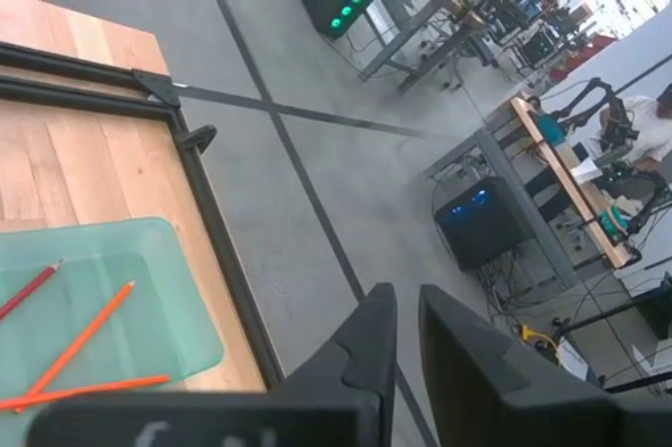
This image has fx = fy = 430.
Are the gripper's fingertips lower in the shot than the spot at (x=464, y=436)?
Nope.
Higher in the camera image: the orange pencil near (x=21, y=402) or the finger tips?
The finger tips.
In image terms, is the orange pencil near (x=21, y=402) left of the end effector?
Yep.
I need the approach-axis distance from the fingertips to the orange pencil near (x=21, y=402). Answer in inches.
8.3 inches.
